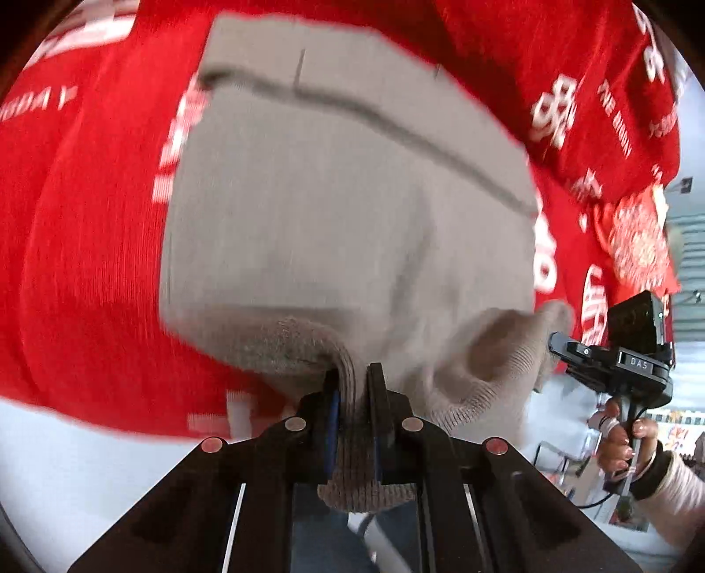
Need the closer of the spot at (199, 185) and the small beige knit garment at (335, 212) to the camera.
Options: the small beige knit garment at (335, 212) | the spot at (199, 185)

the spot at (199, 185)

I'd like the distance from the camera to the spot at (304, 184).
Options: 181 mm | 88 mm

181 mm

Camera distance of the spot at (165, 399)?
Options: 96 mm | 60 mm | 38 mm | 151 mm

151 mm

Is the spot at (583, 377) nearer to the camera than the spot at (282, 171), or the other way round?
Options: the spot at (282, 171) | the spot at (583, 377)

the spot at (282, 171)

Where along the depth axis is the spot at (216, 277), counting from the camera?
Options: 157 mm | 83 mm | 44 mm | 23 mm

157 mm

